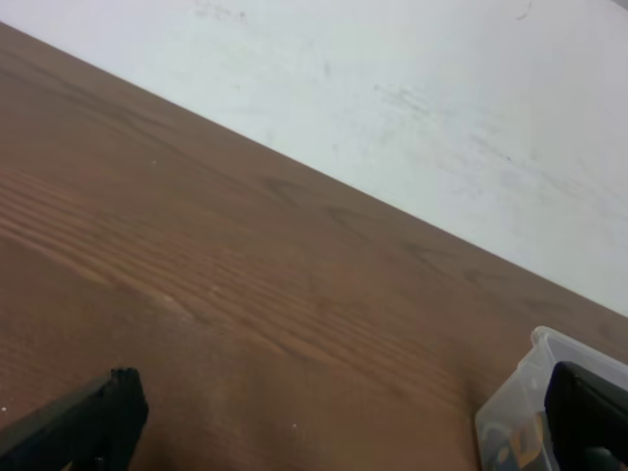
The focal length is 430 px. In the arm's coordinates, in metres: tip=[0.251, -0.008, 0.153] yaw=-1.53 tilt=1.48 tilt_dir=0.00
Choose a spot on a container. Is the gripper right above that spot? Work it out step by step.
Container: pixel (513, 406)
Spot straight below the gripper: below the picture
Offset right in the picture ≈ 0.203 m
Offset up in the picture ≈ 0.136 m
Picture right, in the arm's axes = (cos(yaw), sin(yaw)) = (cos(-1.53), sin(-1.53)) = (0.041, -0.999)
Picture up, in the arm's axes = (-sin(yaw), cos(yaw)) = (0.999, 0.041)
Move = offset right · picture right + offset up · picture up = 0.203 · (0.041, -0.999) + 0.136 · (0.999, 0.041) = (0.144, -0.197) m
Target = tip + move = (0.251, -0.008) + (0.144, -0.197) = (0.395, -0.205) m
Length of the move = √(0.144² + (-0.197)²) = 0.244 m
Lined up (within 0.02 m)? 0.244 ≥ 0.02, so no
